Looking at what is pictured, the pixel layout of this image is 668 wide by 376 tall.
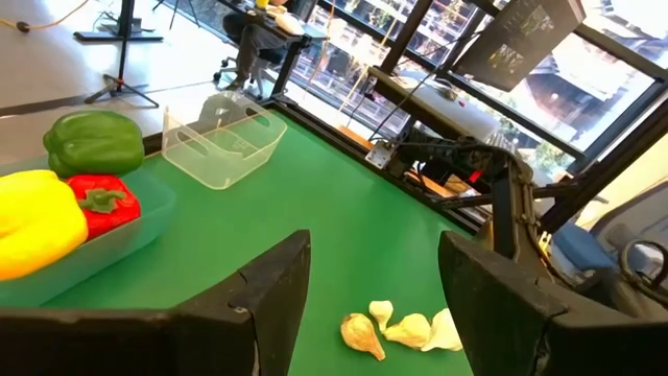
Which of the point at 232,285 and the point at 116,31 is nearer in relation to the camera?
the point at 232,285

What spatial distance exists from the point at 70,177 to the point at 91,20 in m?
3.145

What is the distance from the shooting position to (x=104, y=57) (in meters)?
2.371

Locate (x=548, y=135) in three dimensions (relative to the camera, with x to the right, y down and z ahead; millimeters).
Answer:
(2066, -550, 3277)

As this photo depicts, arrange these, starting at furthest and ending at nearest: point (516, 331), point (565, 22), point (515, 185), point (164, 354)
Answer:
point (565, 22)
point (515, 185)
point (516, 331)
point (164, 354)

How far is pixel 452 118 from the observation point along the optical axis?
1146 millimetres

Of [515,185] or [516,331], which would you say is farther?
[515,185]

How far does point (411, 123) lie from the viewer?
47.25 inches

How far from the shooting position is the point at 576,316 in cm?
5.6

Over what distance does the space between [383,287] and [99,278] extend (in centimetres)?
38.6

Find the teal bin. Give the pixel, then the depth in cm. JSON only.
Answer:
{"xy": [157, 209], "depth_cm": 38.7}

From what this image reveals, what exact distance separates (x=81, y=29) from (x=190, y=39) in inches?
39.95

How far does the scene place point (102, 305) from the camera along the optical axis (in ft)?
1.100

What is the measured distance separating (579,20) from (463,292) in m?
1.597

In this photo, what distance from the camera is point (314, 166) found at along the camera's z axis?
0.744m

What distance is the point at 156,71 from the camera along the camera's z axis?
2.546 metres

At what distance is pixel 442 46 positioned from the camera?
3.254 metres

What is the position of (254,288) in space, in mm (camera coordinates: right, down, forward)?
(-17, 20, 68)
